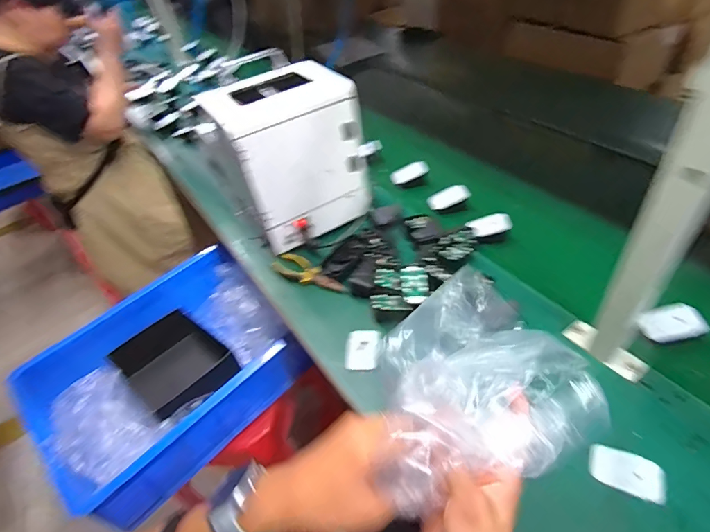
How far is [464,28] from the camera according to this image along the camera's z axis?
1807 millimetres

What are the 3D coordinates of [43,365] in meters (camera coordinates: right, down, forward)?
(-0.612, 0.196, 0.842)

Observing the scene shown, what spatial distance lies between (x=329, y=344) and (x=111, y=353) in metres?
0.537

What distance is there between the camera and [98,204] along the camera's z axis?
1.336 m

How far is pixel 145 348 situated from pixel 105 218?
61.9 centimetres

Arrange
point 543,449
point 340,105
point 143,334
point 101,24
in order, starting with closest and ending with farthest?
1. point 543,449
2. point 340,105
3. point 143,334
4. point 101,24

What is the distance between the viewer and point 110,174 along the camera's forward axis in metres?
1.276

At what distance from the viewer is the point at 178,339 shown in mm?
995

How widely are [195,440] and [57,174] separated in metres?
0.951

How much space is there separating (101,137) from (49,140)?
0.398 ft

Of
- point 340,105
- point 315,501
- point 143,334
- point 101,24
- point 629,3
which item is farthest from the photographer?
point 629,3

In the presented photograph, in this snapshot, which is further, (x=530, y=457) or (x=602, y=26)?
(x=602, y=26)

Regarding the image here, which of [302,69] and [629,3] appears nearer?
[302,69]

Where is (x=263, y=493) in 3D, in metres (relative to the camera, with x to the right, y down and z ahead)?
(-0.075, 0.189, 0.343)

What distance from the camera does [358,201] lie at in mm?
811

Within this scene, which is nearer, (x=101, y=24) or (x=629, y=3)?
(x=101, y=24)

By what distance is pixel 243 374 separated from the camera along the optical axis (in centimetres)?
75.6

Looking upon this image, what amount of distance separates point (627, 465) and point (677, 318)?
0.734 ft

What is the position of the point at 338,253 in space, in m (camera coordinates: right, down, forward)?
(-0.029, -0.024, 0.745)

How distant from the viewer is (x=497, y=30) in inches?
67.88

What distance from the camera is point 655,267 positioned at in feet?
1.430

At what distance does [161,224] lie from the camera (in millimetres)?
1353

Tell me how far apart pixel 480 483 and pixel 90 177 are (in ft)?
4.507
